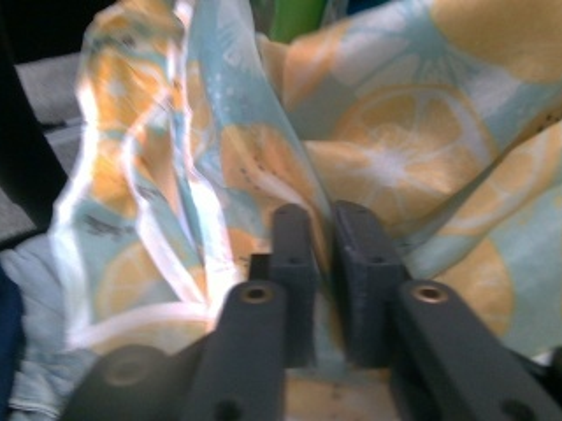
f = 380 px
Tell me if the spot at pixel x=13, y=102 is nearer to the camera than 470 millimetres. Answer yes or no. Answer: Yes.
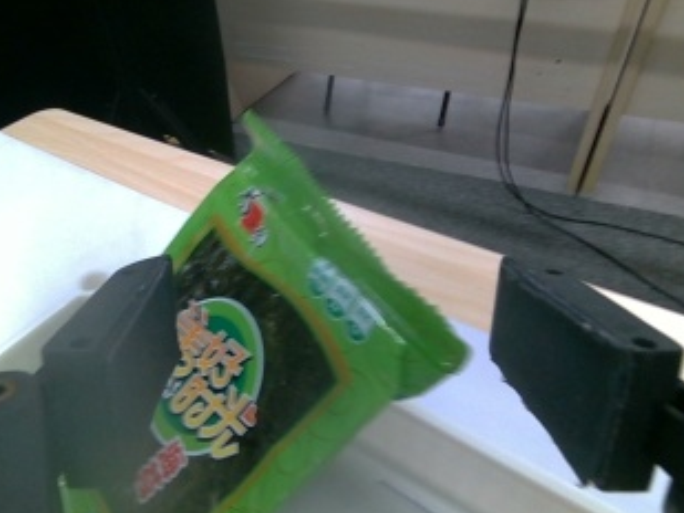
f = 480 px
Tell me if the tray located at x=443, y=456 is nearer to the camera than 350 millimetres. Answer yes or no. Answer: Yes.
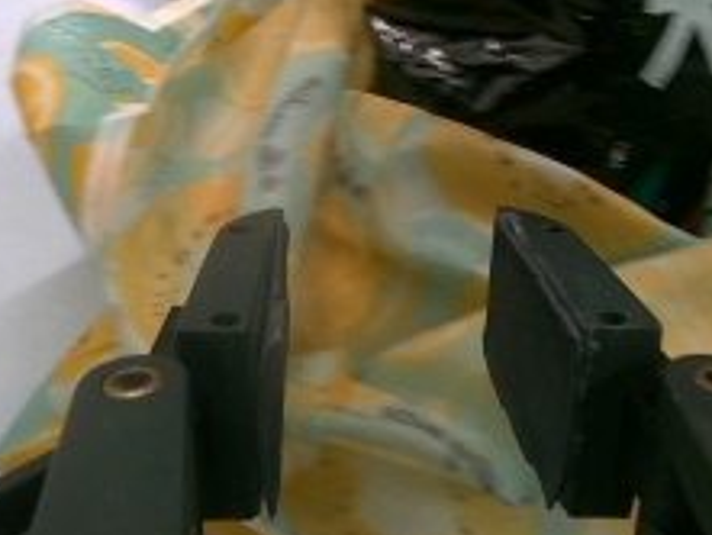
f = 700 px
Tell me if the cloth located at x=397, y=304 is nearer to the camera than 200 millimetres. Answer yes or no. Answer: Yes.
